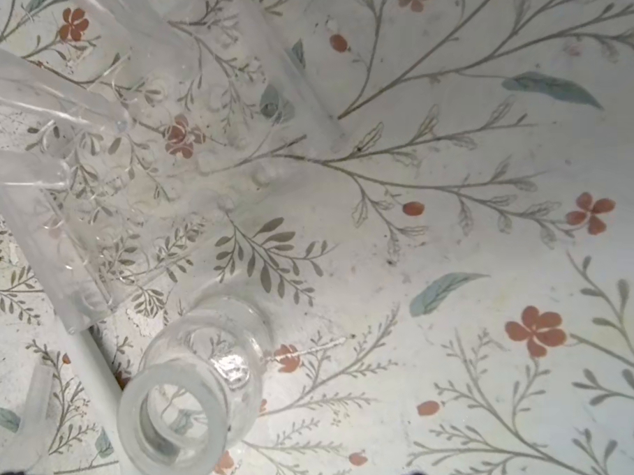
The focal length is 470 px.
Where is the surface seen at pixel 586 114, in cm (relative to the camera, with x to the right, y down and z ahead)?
(9.6, -4.4, 20.2)

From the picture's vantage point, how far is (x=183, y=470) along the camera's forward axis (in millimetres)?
135

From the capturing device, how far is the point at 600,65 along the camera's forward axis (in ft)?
0.659

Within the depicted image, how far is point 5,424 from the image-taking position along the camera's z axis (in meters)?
0.218

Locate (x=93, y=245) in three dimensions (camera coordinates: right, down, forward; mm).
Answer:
(-108, 4, 209)

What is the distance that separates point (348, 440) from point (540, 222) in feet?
0.374

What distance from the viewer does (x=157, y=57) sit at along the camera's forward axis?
20.3 centimetres

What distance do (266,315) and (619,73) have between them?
0.522 feet

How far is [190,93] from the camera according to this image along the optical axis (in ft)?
0.669

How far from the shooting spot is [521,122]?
0.666 feet

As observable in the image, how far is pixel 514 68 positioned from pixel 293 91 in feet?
0.276

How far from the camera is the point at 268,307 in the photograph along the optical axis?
21.1cm

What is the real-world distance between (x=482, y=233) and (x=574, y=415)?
0.075 m

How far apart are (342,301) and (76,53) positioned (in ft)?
0.539

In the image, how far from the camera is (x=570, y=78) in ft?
0.661

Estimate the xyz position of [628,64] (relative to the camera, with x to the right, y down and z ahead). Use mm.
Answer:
(109, -60, 201)

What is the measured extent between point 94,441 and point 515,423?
18.9cm

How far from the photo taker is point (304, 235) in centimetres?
20.8
